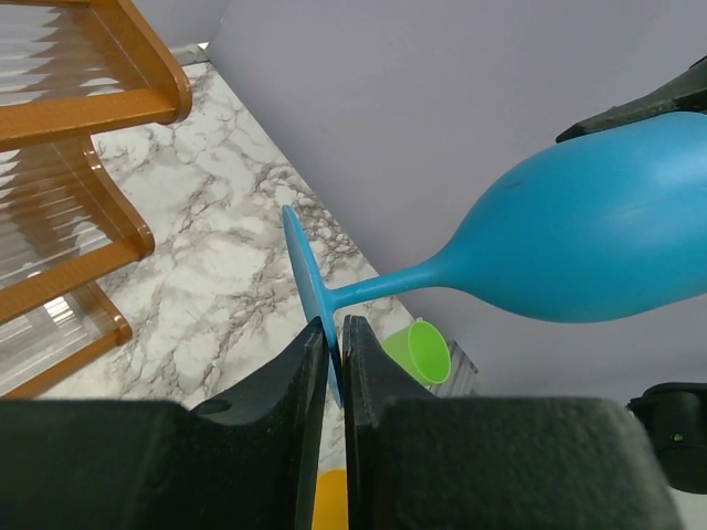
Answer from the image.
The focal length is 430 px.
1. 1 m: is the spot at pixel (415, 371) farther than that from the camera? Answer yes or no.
no
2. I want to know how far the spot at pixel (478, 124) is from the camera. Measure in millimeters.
665 mm
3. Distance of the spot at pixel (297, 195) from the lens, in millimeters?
771 mm
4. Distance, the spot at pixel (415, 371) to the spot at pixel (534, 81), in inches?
17.1 in
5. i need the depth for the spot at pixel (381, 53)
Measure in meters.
0.678 m
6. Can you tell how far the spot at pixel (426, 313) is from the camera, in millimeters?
896 mm
